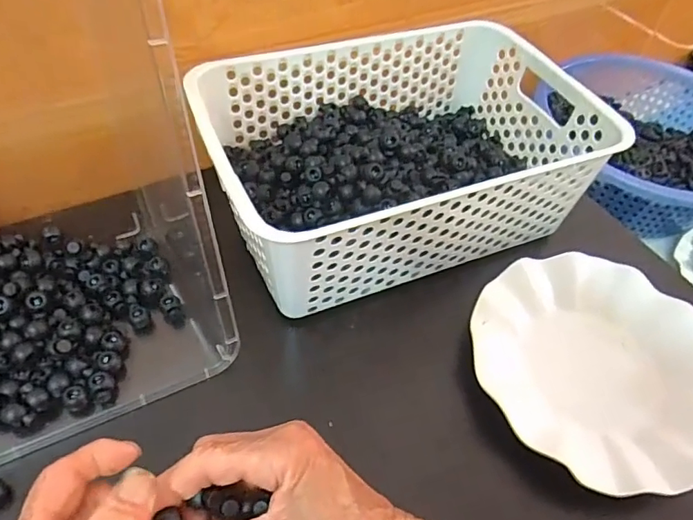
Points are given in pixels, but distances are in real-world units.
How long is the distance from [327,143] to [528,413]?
0.27 m

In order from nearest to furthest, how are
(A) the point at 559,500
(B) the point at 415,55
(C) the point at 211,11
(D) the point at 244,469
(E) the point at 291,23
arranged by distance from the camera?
(D) the point at 244,469 → (A) the point at 559,500 → (C) the point at 211,11 → (E) the point at 291,23 → (B) the point at 415,55

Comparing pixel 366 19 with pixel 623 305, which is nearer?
pixel 623 305

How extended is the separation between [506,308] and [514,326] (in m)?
0.02

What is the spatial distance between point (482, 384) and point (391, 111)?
294mm

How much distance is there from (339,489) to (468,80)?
444mm

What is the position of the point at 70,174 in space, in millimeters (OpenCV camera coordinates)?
(-228, -71, 423)

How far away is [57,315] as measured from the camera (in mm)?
362

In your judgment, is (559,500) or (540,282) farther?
(540,282)

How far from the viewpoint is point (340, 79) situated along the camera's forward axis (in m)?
0.47

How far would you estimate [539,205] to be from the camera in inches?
16.40

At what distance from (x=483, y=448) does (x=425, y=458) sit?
0.04 m

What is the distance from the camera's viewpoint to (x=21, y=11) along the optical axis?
0.34 m

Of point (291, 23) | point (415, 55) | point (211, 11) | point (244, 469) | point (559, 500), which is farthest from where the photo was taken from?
point (415, 55)

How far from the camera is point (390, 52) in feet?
1.56

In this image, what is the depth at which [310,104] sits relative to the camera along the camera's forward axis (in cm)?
47.6

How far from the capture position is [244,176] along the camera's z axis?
1.418 feet

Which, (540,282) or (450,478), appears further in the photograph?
(540,282)

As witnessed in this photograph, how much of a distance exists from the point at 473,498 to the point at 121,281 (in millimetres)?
308

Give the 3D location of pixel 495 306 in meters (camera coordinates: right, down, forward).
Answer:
(0.117, 0.037, 0.402)

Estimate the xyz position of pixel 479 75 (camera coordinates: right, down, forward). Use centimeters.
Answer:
(13.7, -19.0, 52.9)

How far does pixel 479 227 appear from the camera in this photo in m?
0.40

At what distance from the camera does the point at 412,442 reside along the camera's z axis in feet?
1.29
